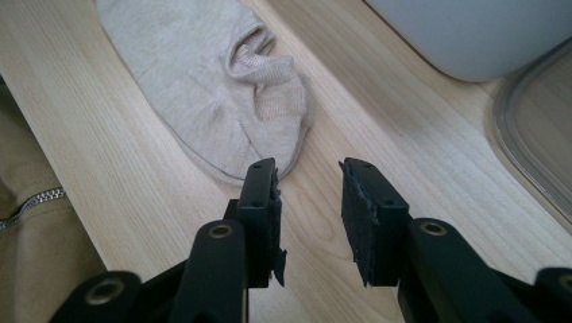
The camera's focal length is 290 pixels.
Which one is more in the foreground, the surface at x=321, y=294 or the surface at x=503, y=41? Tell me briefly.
Closer: the surface at x=503, y=41

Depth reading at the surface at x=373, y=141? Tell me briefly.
Approximately 16.4 cm.

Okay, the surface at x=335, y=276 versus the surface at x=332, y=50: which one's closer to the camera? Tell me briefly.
The surface at x=335, y=276, it seems.

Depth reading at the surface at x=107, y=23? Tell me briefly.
Its depth is about 20.2 cm.

